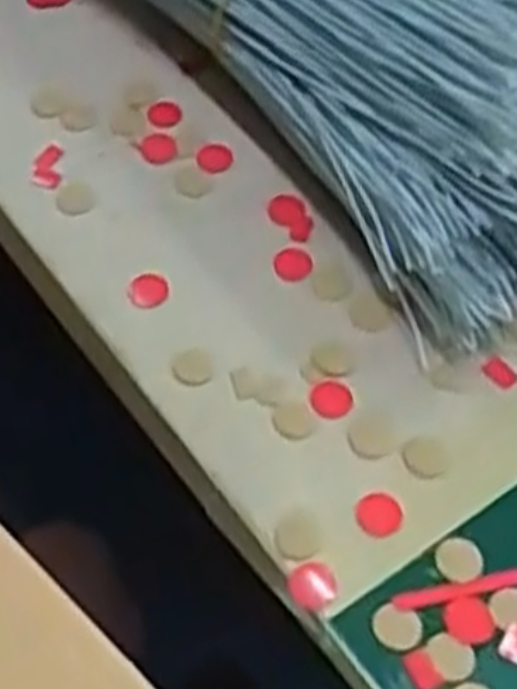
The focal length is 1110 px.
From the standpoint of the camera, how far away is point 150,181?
0.410m

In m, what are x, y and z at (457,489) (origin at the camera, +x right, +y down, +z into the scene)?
(0.061, 0.045, 0.352)

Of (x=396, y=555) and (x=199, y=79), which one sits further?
(x=199, y=79)

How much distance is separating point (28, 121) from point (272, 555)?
0.196 metres

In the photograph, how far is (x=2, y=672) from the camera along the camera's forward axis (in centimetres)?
26.0

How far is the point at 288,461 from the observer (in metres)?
0.354

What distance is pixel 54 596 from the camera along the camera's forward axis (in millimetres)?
269

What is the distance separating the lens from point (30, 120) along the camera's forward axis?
0.422 meters

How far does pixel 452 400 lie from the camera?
369mm

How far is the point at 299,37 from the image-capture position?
15.23 inches

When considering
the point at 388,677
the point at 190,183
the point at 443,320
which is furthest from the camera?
the point at 190,183

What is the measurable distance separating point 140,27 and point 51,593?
0.888ft

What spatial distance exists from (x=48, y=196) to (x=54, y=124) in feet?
0.114

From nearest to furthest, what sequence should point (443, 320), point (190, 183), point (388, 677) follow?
point (388, 677)
point (443, 320)
point (190, 183)

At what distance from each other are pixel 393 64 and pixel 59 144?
130 mm

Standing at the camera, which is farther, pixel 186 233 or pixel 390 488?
pixel 186 233

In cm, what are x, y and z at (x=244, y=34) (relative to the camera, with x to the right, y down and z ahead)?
(-0.5, -11.3, 40.1)

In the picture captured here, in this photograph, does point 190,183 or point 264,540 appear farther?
point 190,183

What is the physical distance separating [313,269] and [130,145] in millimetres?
87

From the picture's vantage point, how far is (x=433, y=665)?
1.057 feet

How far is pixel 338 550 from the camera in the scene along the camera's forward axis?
33.9cm

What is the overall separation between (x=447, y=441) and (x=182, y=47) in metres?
0.198

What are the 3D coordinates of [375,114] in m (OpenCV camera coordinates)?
(0.039, -0.077, 0.375)
